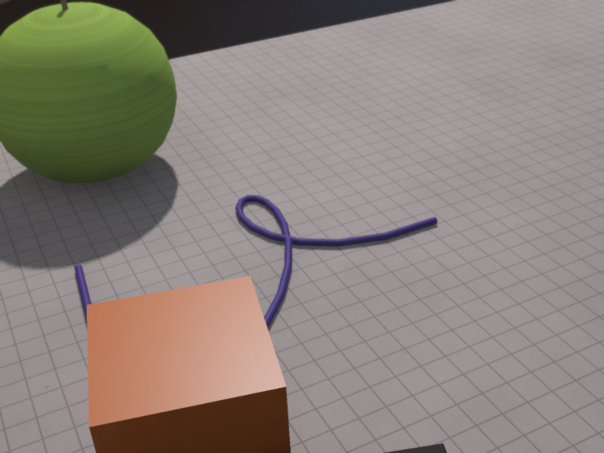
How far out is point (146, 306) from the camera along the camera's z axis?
206mm

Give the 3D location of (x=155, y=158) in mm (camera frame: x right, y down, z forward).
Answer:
(-72, -33, 375)

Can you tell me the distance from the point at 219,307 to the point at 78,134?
0.142 m

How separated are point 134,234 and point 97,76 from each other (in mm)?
65

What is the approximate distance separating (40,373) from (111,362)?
75 millimetres

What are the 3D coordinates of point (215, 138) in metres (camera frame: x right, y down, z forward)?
(-0.044, -0.045, 0.391)

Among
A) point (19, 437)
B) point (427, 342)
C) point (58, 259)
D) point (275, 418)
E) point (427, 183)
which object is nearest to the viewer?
point (275, 418)

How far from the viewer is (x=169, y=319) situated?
0.201 m

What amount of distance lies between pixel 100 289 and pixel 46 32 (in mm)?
109

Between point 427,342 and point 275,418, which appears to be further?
point 427,342

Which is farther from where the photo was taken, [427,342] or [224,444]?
[427,342]

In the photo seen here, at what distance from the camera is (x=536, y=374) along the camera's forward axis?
241mm

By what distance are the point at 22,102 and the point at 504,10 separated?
0.361 meters

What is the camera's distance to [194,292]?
0.689 feet

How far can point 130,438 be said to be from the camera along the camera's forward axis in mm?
175

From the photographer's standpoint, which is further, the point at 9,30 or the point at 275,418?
the point at 9,30

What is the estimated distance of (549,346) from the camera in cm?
25.2

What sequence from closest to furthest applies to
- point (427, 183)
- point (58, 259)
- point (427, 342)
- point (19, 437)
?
point (19, 437)
point (427, 342)
point (58, 259)
point (427, 183)

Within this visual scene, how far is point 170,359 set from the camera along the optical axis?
18.8cm

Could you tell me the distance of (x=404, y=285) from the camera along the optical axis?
282mm

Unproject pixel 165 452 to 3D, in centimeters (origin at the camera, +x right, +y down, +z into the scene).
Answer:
(-3.2, 5.3, 18.0)

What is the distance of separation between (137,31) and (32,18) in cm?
4.3

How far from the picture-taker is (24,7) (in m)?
3.200
